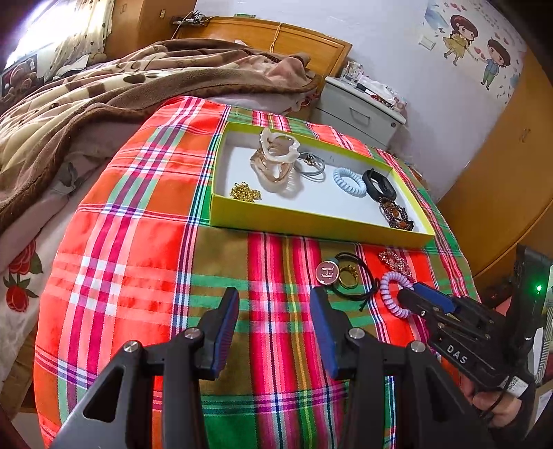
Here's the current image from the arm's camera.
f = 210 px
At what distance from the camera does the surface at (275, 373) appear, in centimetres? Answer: 11.9 centimetres.
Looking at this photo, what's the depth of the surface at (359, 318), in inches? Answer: 6.3 inches.
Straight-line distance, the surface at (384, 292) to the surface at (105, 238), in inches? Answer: 9.9 inches.
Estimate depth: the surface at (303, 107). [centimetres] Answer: 83.2 centimetres.
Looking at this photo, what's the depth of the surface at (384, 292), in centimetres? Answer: 18.0 centimetres.
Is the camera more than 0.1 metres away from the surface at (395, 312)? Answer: Yep.
